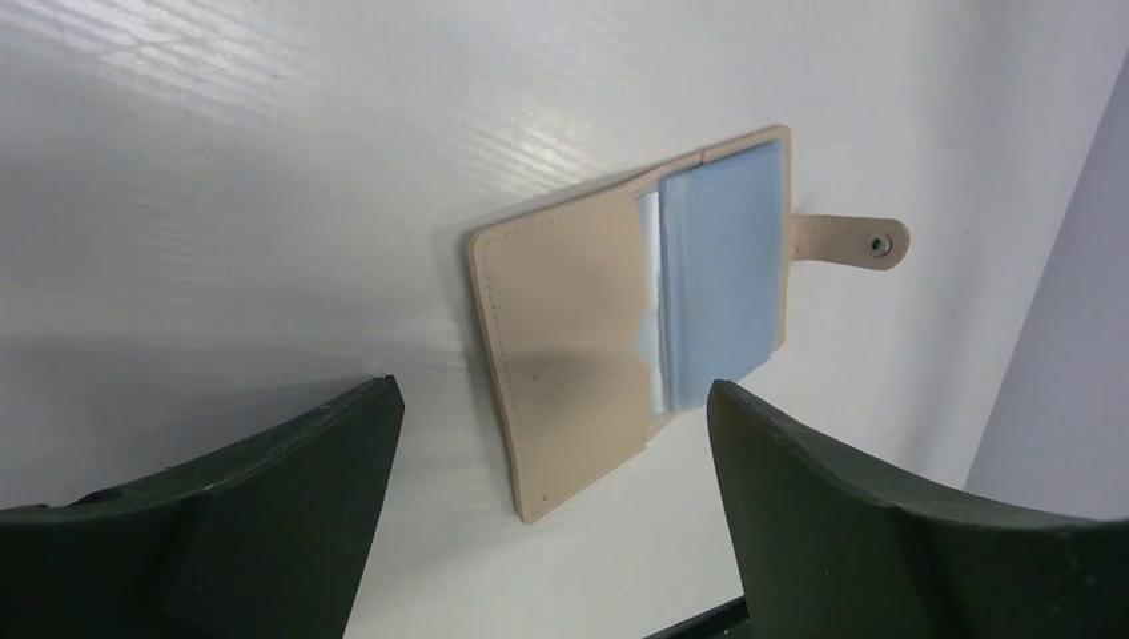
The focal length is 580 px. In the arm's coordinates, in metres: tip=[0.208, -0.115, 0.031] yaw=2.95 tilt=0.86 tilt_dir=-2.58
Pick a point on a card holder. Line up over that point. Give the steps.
Card holder: pixel (629, 280)
Where the gripper would land: (492, 355)
Offset right in the picture: about 0.056 m
Offset up in the picture: about 0.014 m
Picture right, in the arm's axes = (cos(yaw), sin(yaw)) = (cos(2.95), sin(2.95)) = (-0.982, 0.190)
Picture up, in the arm's axes = (-sin(yaw), cos(yaw)) = (-0.190, -0.982)
Move = offset right * picture right + offset up * picture up = 0.056 * (-0.982, 0.190) + 0.014 * (-0.190, -0.982) = (-0.058, -0.003) m
Target = tip + move = (0.208, -0.115) + (-0.058, -0.003) = (0.150, -0.118) m
Distance to move = sqrt((-0.058)^2 + (-0.003)^2) = 0.058 m
Lined up before moving (within 0.02 m)? 0.058 >= 0.02, so no
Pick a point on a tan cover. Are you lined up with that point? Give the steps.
Tan cover: pixel (558, 278)
Where the gripper would land: (492, 355)
Offset right in the picture: about 0.026 m
Offset up in the picture: about 0.019 m
Picture right, in the arm's axes = (cos(yaw), sin(yaw)) = (cos(2.95), sin(2.95)) = (-0.982, 0.190)
Picture up, in the arm's axes = (-sin(yaw), cos(yaw)) = (-0.190, -0.982)
Move = offset right * picture right + offset up * picture up = 0.026 * (-0.982, 0.190) + 0.019 * (-0.190, -0.982) = (-0.029, -0.014) m
Target = tip + move = (0.208, -0.115) + (-0.029, -0.014) = (0.179, -0.129) m
Distance to move = sqrt((-0.029)^2 + (-0.014)^2) = 0.032 m
Lined up (within 0.02 m)? 0.032 >= 0.02, so no
